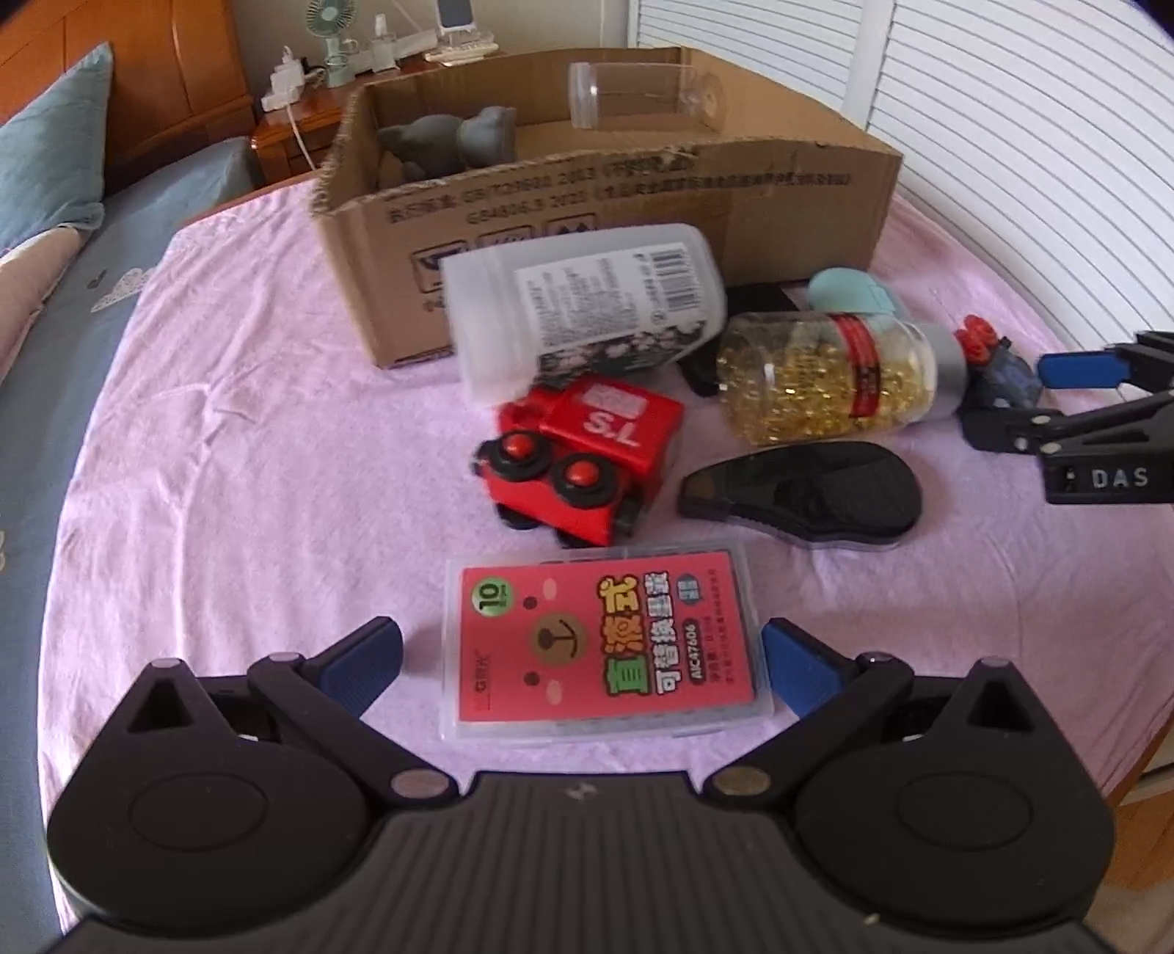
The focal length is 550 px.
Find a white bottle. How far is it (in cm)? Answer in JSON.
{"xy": [552, 310], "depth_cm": 14.5}
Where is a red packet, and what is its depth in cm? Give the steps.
Location: (564, 647)
Opposite edges: (449, 650), (750, 636)
Span in pixels = √((750 − 449)² + (650 − 636)²) = 301 px
Real span ≈ 8.1 cm
Distance = focal length × real span / span in pixels = 550 × 8.1 / 301 = 14.8 cm
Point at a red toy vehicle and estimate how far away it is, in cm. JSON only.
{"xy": [580, 459], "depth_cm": 15.0}
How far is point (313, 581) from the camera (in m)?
0.16
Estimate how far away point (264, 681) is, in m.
0.08
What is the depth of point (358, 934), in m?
0.03
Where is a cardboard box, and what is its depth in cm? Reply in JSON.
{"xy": [789, 194], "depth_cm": 18.9}
